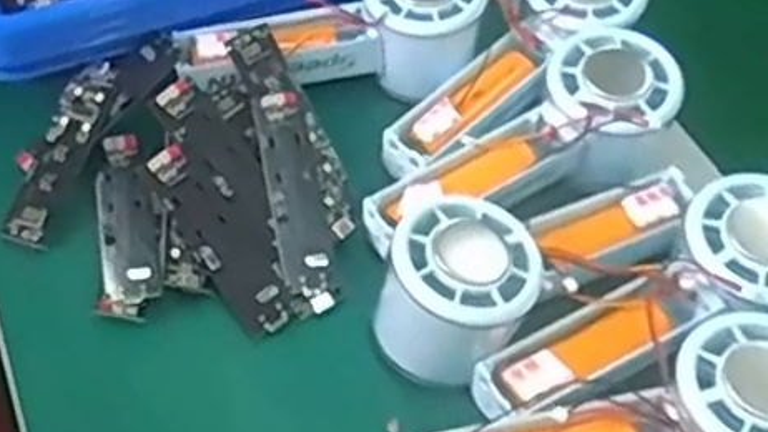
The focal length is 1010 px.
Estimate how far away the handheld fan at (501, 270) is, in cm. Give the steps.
Edges: (390, 363), (676, 168)
Actual size ≈ 14.5 cm
Size in the image = √((676 - 390)² + (363 - 168)²) = 346 px
Distance from the camera = focal length · actual size / size in the image = 1010 · 14.5 / 346 = 42.3 cm
